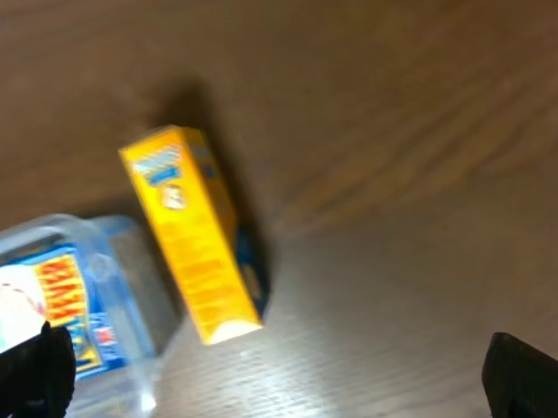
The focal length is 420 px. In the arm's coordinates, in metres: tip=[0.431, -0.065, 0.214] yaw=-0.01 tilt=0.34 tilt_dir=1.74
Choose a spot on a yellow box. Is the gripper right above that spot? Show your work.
Yellow box: pixel (172, 168)
Where the gripper would land: (297, 229)
Error right in the picture ≈ -0.079 m
Error up in the picture ≈ 0.046 m
Picture right, in the arm's axes = (cos(yaw), sin(yaw)) = (cos(-0.01), sin(-0.01)) = (1.000, -0.010)
Picture up, in the arm's axes = (-sin(yaw), cos(yaw)) = (0.010, 1.000)
Move = error right · picture right + error up · picture up = -0.079 · (1.000, -0.010) + 0.046 · (0.010, 1.000) = (-0.079, 0.047) m
Goal = tip + move = (0.431, -0.065) + (-0.079, 0.047) = (0.352, -0.018) m
Distance to move = √((-0.079)² + 0.047²) = 0.092 m
Lined up (within 0.02 m)? 0.092 ≥ 0.02, so no
